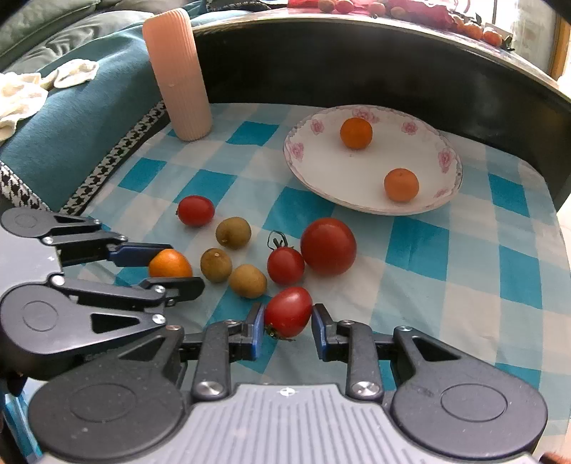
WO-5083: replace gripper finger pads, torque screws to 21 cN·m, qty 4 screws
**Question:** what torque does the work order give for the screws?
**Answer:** 21 cN·m

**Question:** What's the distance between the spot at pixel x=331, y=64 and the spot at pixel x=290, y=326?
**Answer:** approximately 309mm

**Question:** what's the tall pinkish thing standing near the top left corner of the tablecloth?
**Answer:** It's a smooth, pinkish-orange cylinder with a rounded bottom, standing at a slight tilt.

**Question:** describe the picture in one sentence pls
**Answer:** A black robot gripper reaches over a blue and white checked tablecloth with small red, orange and brownish tomatoes on it and a bowl holding two orange ones.

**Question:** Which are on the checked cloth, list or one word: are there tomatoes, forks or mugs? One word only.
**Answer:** Tomatoes

